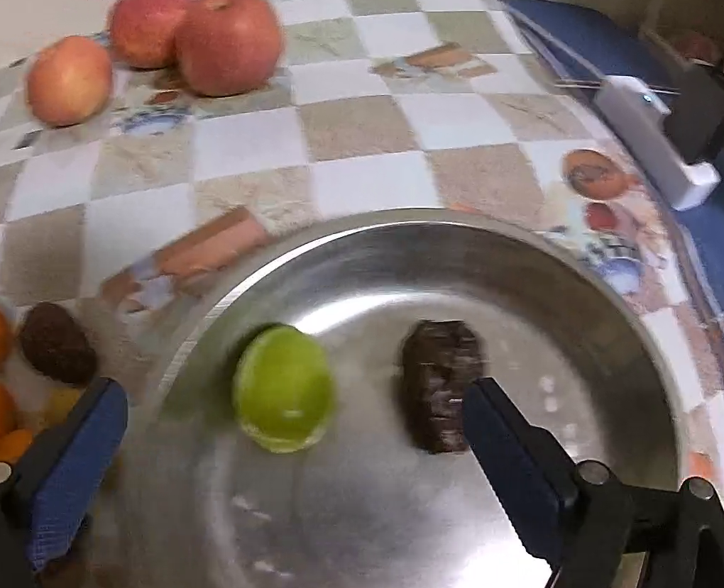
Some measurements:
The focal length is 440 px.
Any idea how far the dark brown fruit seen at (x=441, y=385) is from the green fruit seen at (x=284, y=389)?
5.9 centimetres
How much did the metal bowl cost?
Can't tell from the photo.
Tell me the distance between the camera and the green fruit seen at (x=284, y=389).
15.4 centimetres
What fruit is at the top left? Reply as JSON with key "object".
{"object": "apples"}
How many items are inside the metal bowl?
There are two items inside the metal bowl.
